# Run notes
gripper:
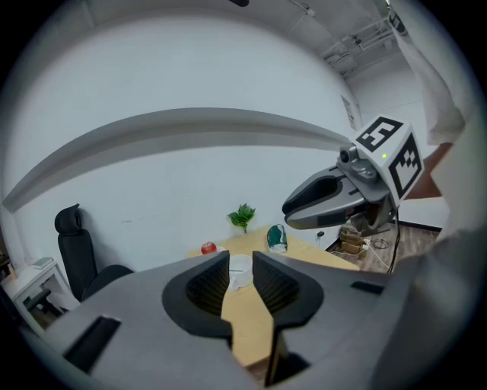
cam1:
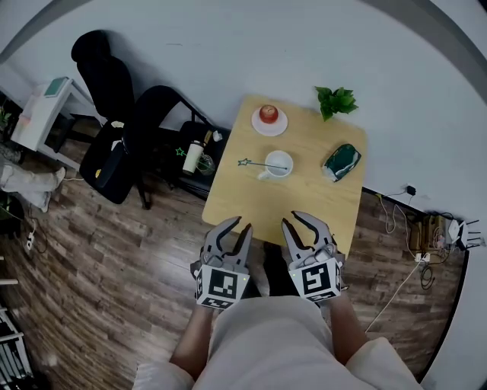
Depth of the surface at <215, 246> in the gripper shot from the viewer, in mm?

571 mm.

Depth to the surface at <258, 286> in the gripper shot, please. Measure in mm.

93 mm.

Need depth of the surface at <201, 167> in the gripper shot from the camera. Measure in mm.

638 mm.

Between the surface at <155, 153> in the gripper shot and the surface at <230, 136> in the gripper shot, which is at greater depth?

The surface at <230, 136> in the gripper shot.

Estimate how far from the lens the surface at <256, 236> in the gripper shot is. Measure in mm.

721 mm.

